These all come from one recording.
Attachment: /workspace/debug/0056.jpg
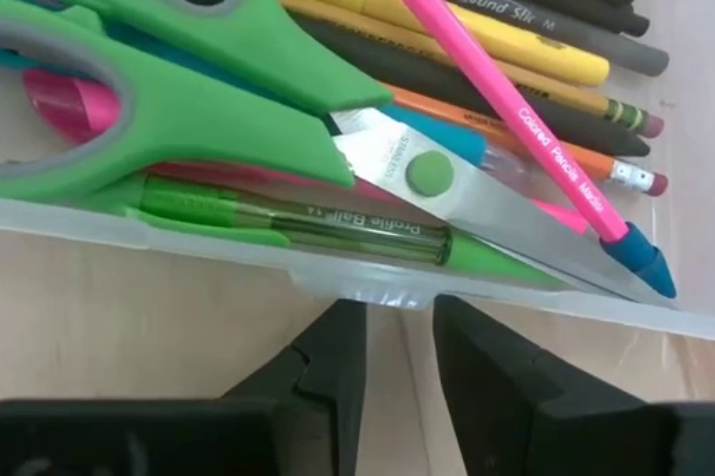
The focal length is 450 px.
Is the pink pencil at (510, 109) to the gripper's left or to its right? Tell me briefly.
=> Pretty sure it's right.
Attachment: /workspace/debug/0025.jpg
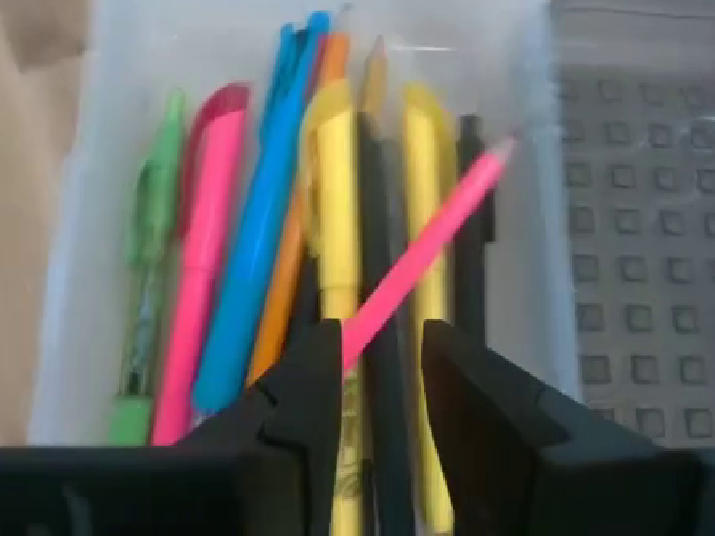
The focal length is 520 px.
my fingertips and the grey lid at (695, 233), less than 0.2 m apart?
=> Yes.
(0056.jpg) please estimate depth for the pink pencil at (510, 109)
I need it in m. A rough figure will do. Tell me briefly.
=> Maybe 0.10 m.
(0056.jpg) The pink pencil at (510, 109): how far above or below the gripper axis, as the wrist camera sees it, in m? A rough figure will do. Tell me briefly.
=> 0.05 m up.
